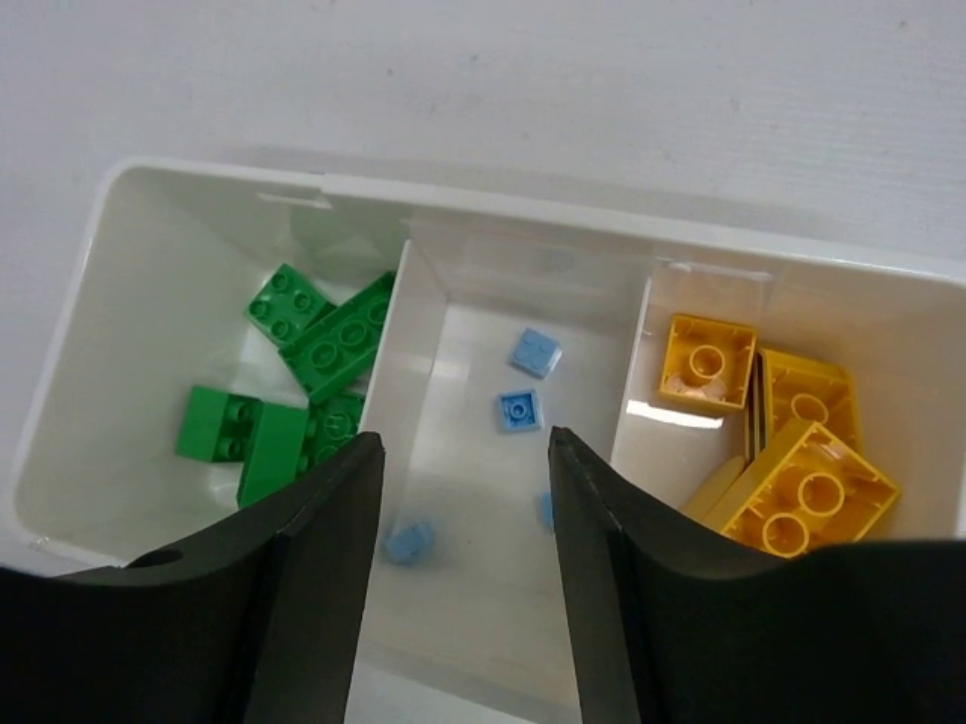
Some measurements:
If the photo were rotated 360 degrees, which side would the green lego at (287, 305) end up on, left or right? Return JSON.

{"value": "left"}

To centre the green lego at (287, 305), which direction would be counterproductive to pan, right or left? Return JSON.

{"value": "right"}

